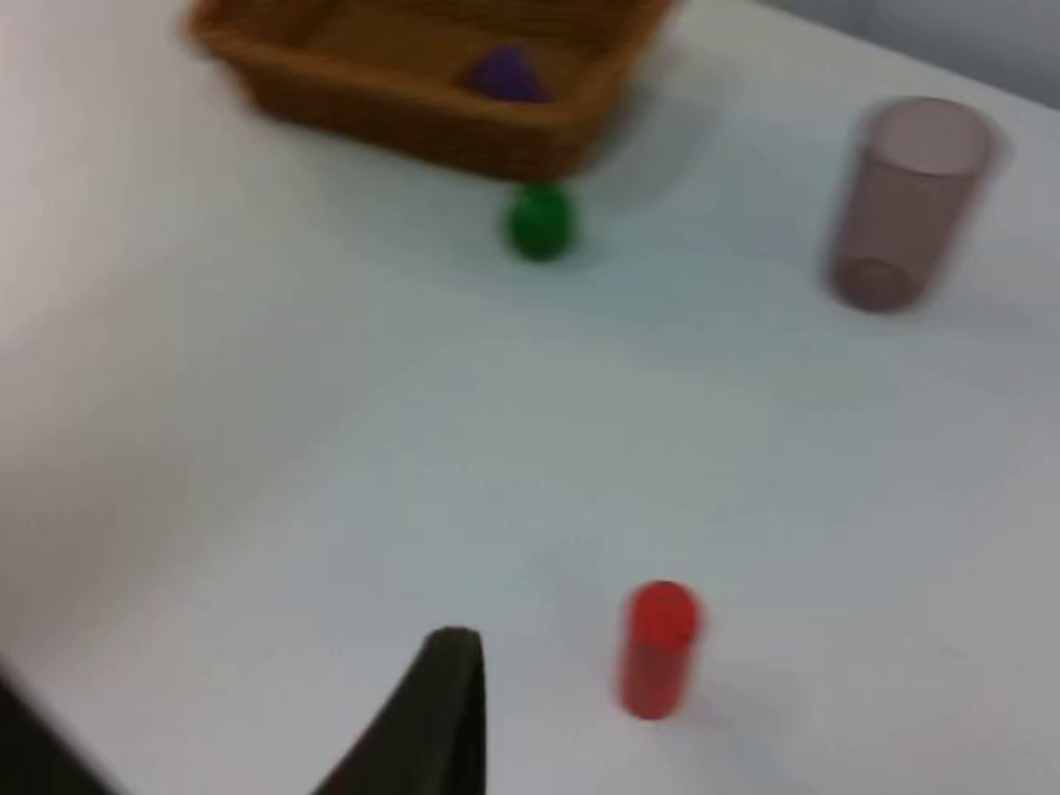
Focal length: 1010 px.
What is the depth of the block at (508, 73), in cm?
66.8
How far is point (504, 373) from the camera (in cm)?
53.5
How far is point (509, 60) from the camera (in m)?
0.662
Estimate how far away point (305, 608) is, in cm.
44.4
